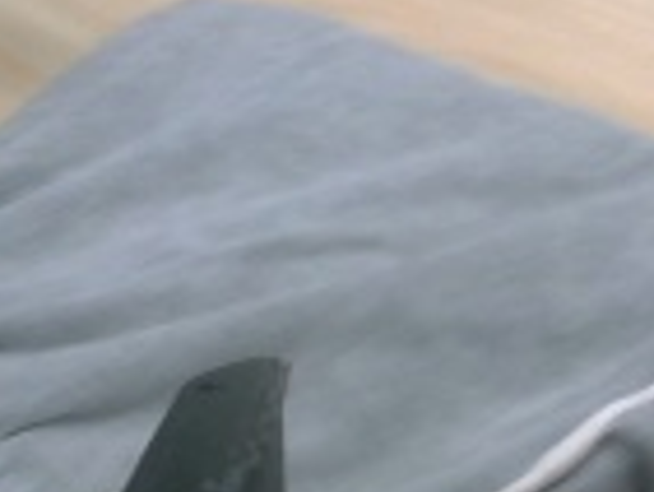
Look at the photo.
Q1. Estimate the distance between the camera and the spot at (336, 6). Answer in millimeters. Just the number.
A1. 309

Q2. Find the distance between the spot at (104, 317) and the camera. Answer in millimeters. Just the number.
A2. 223

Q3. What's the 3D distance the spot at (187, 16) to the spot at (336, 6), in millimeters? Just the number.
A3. 44

